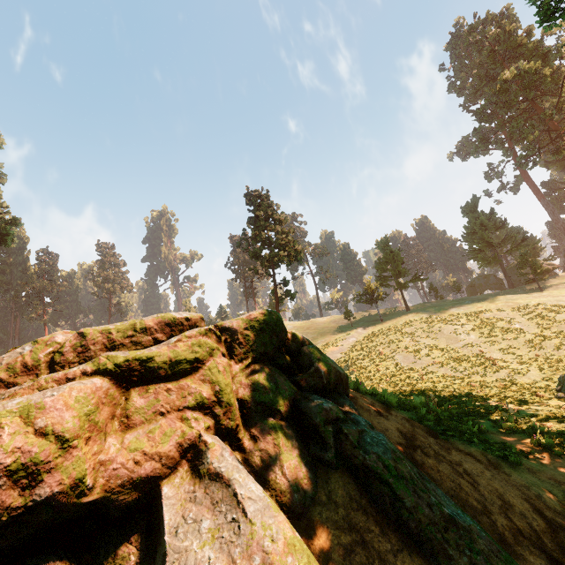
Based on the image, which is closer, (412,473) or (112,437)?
(112,437)

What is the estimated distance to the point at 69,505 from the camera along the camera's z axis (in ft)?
12.0

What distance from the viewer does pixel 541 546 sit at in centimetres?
533

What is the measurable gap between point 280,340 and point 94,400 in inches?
161

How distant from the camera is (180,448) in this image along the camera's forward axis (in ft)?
14.9

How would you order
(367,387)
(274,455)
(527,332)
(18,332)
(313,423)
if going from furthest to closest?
(18,332), (527,332), (367,387), (313,423), (274,455)

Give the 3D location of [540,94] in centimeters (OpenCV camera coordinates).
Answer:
(4173, -3032, 4566)

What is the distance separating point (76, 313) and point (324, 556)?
292 ft

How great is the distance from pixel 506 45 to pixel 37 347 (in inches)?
2823

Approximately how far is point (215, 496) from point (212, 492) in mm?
92

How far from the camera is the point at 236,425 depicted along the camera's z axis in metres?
5.32

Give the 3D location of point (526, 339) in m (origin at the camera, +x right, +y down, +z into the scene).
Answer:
(19.95, 4.65, 23.09)

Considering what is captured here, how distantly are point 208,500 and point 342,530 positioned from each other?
7.27ft

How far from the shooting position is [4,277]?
66188mm

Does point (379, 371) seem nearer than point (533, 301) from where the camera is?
Yes

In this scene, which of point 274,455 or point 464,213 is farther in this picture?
point 464,213

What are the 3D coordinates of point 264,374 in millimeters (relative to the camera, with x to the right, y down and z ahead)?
(-405, 2065, 6324)

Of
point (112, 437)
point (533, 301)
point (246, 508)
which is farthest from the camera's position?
point (533, 301)

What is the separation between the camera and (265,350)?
670 cm

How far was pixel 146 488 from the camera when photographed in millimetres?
4250

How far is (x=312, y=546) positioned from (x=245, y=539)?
1.42 meters

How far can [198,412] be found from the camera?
199 inches

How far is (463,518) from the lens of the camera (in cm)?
481
